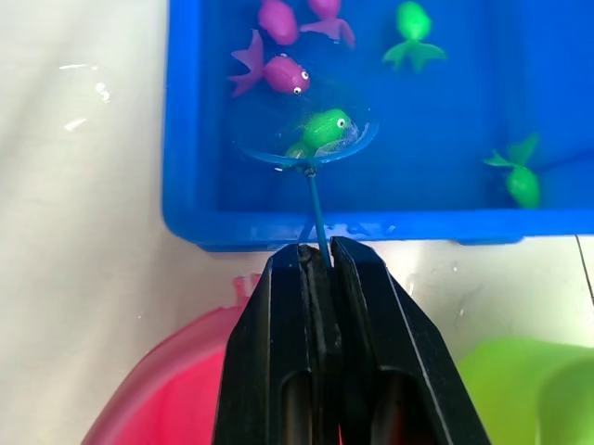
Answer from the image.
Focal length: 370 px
- the surface at [69, 421] camera range: 7.0 inches.
- the surface at [175, 261] z-depth: 7.7 inches.
- camera range to the surface at [96, 77]: 8.0 inches.
- the surface at [12, 268] depth estimate: 7.2 inches.
- the surface at [39, 267] depth estimate: 7.3 inches.
- shallower of the surface at [18, 245] and the surface at [176, 111]: The surface at [176, 111].
- dist the surface at [69, 421] to the surface at [39, 267]: 3.1 inches.
